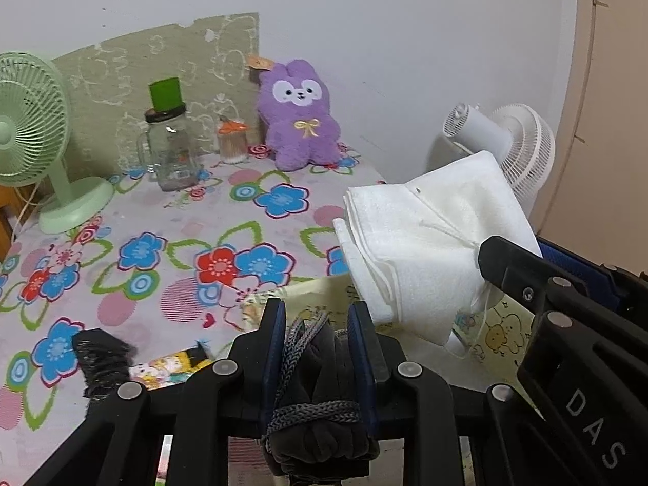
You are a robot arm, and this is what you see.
[request] If the white fan @ (516,135) and the purple plush @ (294,100) traded places in a tray, with the white fan @ (516,135) moving to where the purple plush @ (294,100) is, which way in the image would the white fan @ (516,135) move, left or right?
[reply] Left
[request] Someone told to hand over the left one of the purple plush @ (294,100) and the white fan @ (516,135), as seen in this photo, gives the purple plush @ (294,100). Was that wrong?
[reply] No
